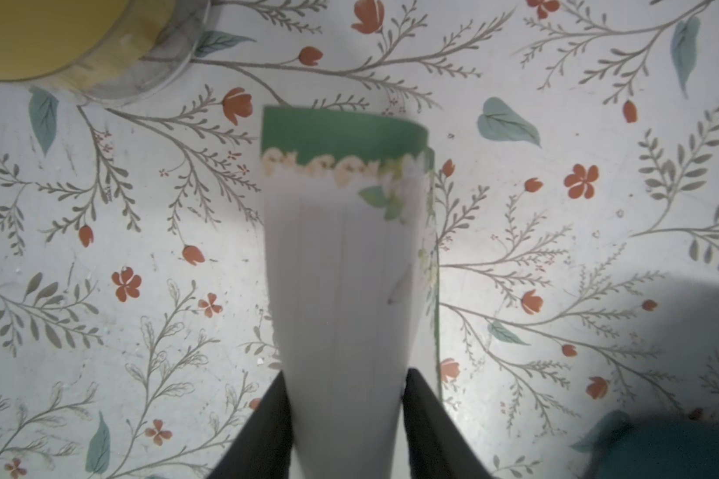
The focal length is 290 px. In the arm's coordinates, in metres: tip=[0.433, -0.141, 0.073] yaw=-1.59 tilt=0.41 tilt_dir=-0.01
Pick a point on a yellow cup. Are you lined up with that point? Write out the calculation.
Yellow cup: at (33, 14)
Spot straight below the gripper: (347, 382)
Gap right in the picture ~ -0.085 m
Gap up in the picture ~ 0.103 m
Picture right, in the arm's axes = (cos(yaw), sin(yaw)) = (cos(-1.59), sin(-1.59)) = (-0.019, -1.000)
Picture up, in the arm's axes = (-sin(yaw), cos(yaw)) = (1.000, -0.019)
Move = gap right * picture right + gap up * picture up = -0.085 * (-0.019, -1.000) + 0.103 * (1.000, -0.019) = (0.105, 0.083) m
Goal = tip + move = (0.433, -0.141) + (0.105, 0.083) = (0.538, -0.058) m
Distance to move = sqrt(0.105**2 + 0.083**2) = 0.134 m
Lined up (within 0.02 m)? 0.134 >= 0.02, so no
